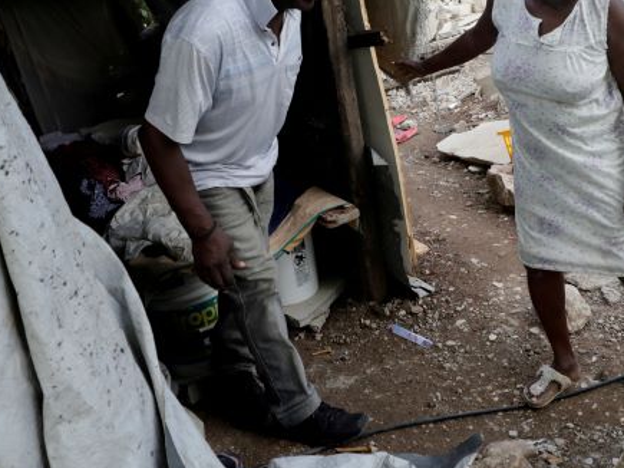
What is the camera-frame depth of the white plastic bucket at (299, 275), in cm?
377.7
